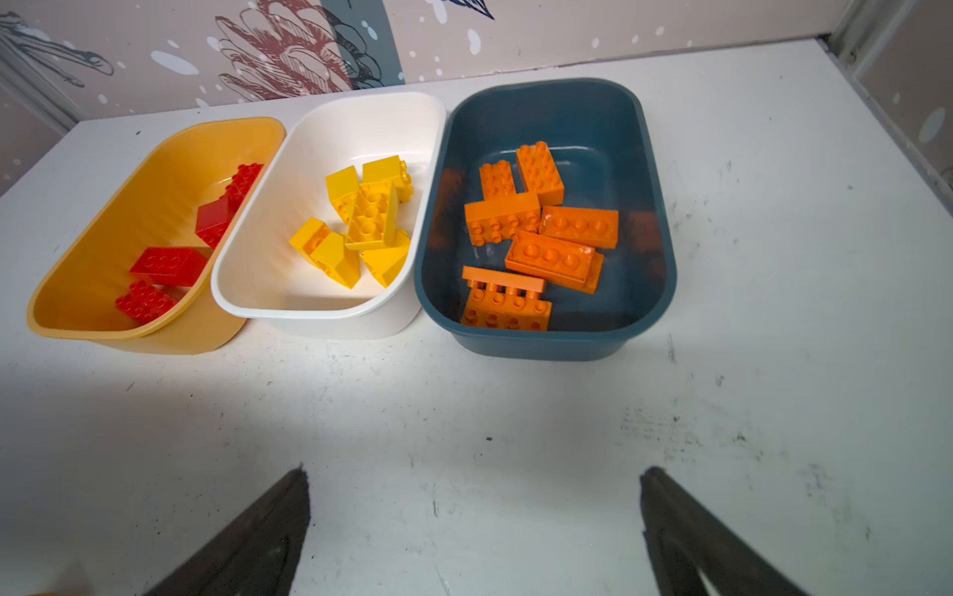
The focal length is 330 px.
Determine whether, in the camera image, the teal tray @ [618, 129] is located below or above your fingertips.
above

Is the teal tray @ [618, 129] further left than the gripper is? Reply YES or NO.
NO

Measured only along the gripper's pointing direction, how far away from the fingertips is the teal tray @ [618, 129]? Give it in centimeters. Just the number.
27.1

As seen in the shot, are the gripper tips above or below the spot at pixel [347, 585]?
above

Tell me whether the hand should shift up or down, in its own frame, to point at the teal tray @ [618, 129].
up

